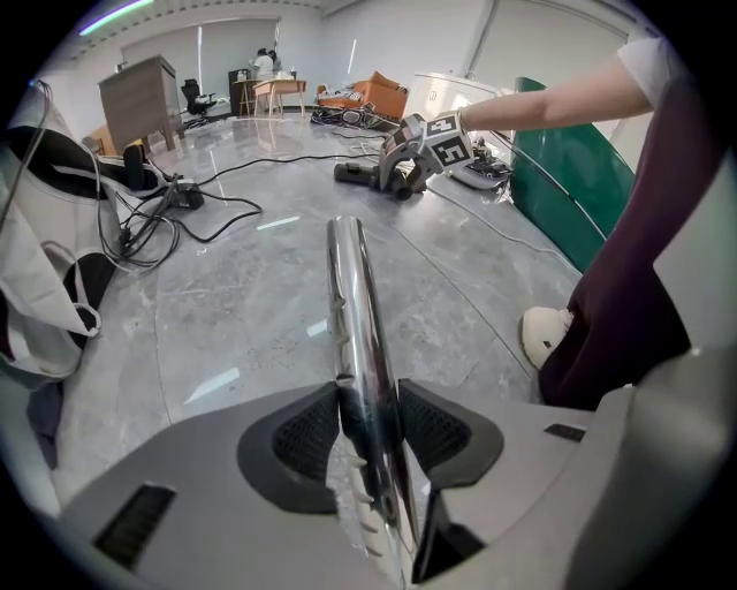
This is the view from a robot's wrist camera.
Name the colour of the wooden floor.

The floor isn't wooden; it's shiny grey marble-look tile.

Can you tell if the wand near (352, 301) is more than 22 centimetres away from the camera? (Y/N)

N

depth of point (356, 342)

Approximately 9.8 centimetres

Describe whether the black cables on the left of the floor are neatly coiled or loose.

They are lying loose and tangled on the floor.

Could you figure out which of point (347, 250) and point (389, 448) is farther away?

Point (347, 250)

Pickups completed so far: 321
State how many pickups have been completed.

321 pickups

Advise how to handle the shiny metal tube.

Grip it firmly around its middle, since its smooth surface could slip.

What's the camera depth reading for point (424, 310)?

Approximately 23.0 centimetres

